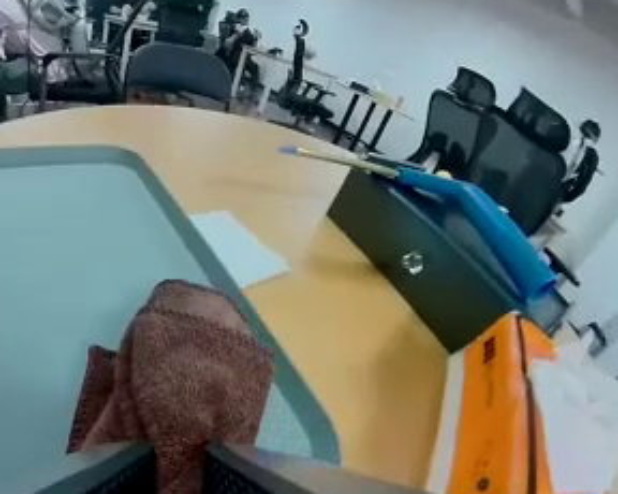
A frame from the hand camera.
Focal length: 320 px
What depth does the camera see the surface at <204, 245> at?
Roughly 0.223 m
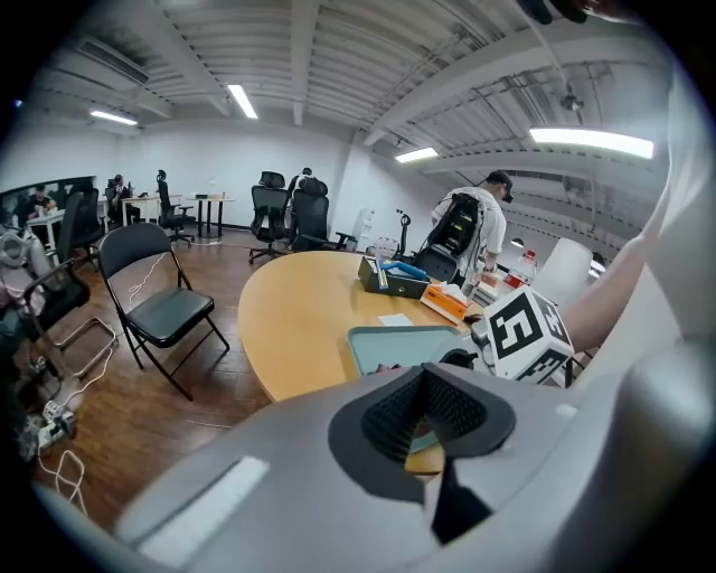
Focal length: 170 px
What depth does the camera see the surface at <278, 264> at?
Roughly 0.552 m
